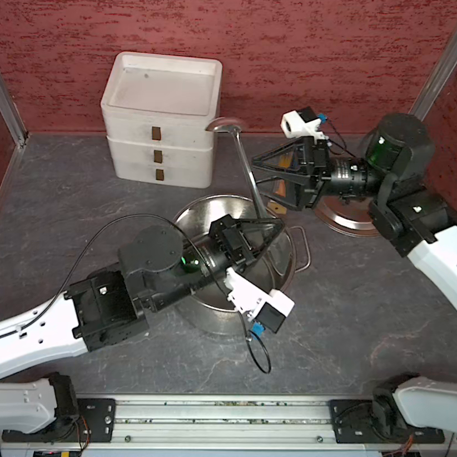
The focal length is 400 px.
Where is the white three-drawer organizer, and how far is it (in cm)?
(158, 112), 94.3 cm
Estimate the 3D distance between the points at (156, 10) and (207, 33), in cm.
13.6
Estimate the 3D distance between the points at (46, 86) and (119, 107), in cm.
31.3
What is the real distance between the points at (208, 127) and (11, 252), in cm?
63.7
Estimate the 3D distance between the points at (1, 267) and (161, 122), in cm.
51.6
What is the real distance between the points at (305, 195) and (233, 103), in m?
0.664
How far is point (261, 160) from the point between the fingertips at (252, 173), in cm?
3.7
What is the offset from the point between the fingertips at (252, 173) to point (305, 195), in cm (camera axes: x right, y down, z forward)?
7.1, 3.1, -1.8
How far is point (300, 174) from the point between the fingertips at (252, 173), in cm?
8.0
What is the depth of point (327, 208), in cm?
106.9
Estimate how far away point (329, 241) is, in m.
1.003
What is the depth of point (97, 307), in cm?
46.4
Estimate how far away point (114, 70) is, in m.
1.012
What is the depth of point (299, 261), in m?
0.787
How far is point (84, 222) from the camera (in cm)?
104.0
